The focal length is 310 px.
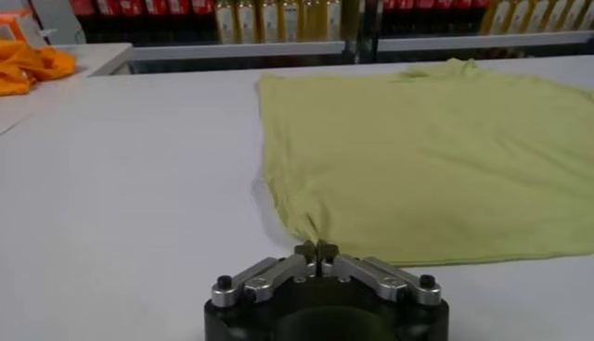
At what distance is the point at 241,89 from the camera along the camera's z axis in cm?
51.0

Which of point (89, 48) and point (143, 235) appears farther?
point (89, 48)

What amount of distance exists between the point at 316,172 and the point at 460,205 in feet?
0.451

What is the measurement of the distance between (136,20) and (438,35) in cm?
102.9

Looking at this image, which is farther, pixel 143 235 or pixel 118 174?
pixel 118 174

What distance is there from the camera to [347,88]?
502mm

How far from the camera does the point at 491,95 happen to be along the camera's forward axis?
0.482 m

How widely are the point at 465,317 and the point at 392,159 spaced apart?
0.178m

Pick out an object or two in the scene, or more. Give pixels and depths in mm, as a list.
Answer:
- shirt (427,157): 340 mm

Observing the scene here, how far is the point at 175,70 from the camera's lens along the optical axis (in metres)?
1.212

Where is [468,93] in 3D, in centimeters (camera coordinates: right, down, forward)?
(27.7, -13.3, 49.2)

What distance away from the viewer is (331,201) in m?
0.280

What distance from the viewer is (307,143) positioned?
14.38 inches

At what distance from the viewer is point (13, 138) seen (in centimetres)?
38.1

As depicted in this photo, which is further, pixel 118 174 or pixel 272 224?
pixel 118 174

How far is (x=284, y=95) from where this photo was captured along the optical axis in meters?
0.478

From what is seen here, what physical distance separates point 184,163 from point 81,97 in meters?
0.288

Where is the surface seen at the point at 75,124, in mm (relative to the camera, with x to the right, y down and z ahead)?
(-300, -69, 411)
